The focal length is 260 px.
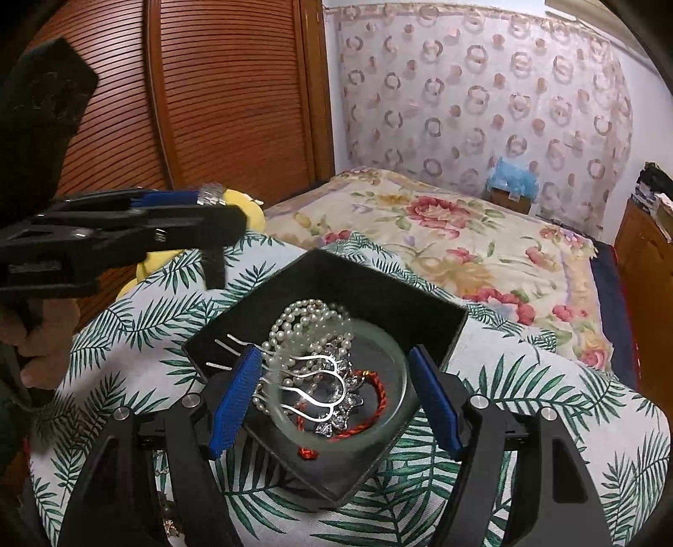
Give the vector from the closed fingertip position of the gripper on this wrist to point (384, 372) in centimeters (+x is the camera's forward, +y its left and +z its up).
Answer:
(4.5, -3.4, -2.6)

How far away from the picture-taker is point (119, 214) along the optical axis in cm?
6.5

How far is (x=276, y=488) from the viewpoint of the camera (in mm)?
119

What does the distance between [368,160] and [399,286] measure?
2.135m

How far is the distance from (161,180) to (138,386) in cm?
78.8

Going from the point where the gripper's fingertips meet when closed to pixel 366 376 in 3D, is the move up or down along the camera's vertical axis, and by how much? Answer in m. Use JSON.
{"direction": "down", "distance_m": 0.026}

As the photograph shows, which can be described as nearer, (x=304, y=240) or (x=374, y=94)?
(x=304, y=240)

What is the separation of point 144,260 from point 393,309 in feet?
0.498

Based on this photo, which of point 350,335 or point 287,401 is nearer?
point 287,401

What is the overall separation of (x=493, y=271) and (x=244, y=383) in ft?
2.570

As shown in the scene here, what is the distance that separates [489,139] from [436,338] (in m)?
1.886

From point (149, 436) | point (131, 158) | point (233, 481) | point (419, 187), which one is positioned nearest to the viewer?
point (149, 436)

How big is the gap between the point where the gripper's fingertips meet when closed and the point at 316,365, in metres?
0.053

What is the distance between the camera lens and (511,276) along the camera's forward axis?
2.152ft

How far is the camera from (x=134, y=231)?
2.71 inches

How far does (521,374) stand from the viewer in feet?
0.502

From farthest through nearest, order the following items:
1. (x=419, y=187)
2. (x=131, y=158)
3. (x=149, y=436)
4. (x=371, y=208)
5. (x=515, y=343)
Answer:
(x=419, y=187) > (x=371, y=208) > (x=131, y=158) > (x=515, y=343) > (x=149, y=436)

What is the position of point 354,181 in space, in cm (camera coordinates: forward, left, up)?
(118.9, -9.2, 49.8)

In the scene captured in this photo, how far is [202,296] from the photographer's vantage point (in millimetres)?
260

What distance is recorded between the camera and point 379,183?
1.180 m

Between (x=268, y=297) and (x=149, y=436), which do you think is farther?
(x=268, y=297)

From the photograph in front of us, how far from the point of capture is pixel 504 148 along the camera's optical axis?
4.379 feet

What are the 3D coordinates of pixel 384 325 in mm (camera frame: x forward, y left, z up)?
(190, -36, -31)

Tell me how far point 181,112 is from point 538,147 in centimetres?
199.8

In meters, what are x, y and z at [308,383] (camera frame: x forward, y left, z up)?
(0.170, 0.019, -0.069)

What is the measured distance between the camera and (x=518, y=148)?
126.8 centimetres

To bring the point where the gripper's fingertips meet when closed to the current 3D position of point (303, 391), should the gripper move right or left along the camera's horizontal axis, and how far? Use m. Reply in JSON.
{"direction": "left", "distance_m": 0.023}
